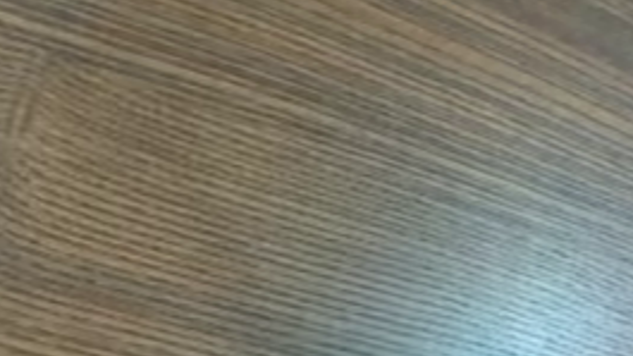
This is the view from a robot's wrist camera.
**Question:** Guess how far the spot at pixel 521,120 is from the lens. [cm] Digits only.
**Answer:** 21.4

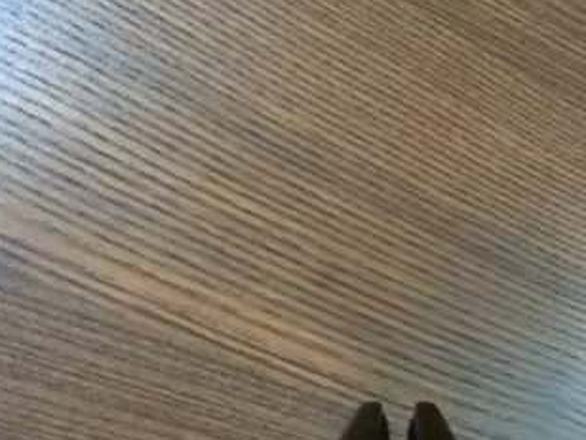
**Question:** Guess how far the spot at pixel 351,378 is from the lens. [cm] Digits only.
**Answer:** 16.3

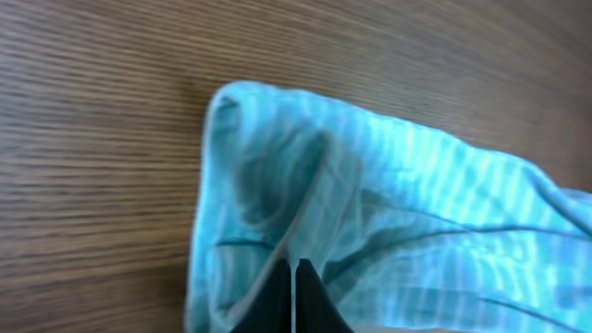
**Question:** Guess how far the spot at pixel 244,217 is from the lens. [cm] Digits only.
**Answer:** 12.8

